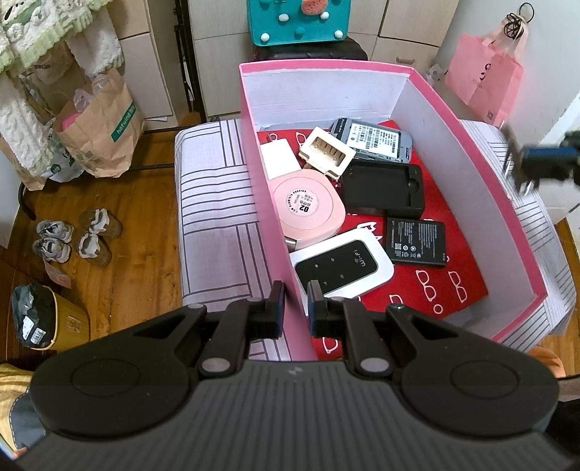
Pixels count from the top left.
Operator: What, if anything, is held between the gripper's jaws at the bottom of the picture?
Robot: Nothing is visibly held between the gripper's jaws.
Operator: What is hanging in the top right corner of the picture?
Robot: It is a pink bag with a black cord or strap near its top.
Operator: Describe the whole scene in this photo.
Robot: A dark gripper reaches towards an open white box with a pink rim, which holds small items such as a round pink case and several electronic-looking pieces on a red lining. The box rests on a surface covered with white striped cloth. Around it are a wooden floor with shoes, a paper bag, pale cabinets and a pink bag.
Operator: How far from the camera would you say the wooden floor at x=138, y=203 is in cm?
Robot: 101
